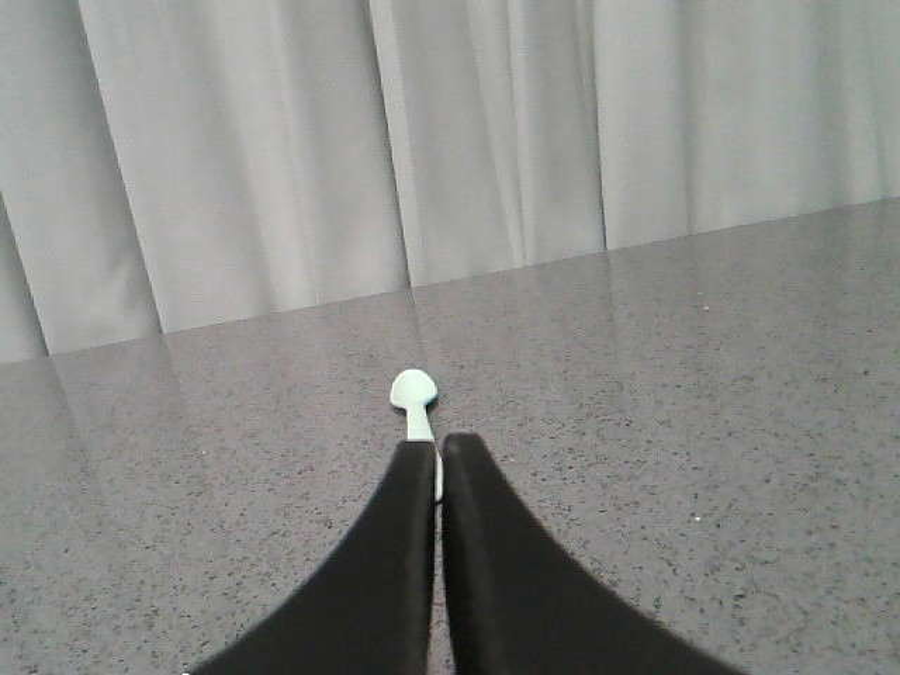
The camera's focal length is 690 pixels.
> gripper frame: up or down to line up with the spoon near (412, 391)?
Down
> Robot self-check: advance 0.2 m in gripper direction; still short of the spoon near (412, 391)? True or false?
True
